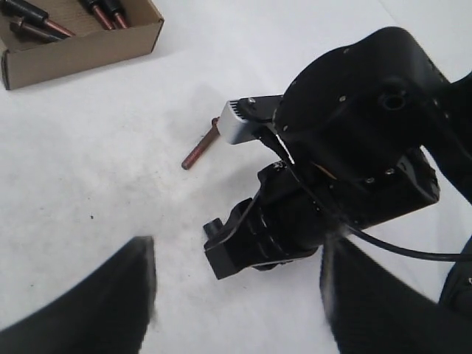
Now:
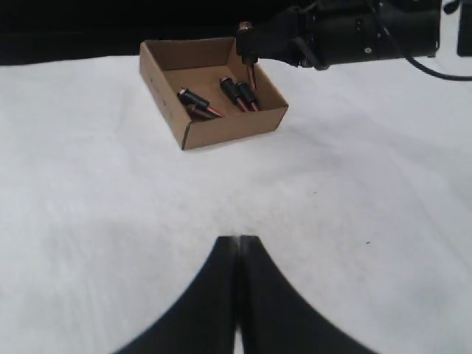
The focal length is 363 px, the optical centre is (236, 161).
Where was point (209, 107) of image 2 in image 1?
[48, 20]
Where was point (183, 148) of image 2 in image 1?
[8, 88]
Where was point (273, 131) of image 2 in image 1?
[148, 54]
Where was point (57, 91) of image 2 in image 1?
out of view
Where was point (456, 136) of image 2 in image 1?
hidden
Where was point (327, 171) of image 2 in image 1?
[217, 106]
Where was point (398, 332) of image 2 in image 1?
[290, 291]
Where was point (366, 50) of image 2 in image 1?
moved
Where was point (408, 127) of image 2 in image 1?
[310, 44]
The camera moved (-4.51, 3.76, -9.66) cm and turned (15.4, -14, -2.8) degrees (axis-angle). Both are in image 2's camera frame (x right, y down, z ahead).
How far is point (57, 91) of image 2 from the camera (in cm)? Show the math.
Match in image 1: out of view, so can't triangulate
Estimated depth ~ 47.6 cm
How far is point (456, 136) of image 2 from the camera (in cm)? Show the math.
Match in image 1: hidden, so can't triangulate
Estimated depth ~ 65.4 cm
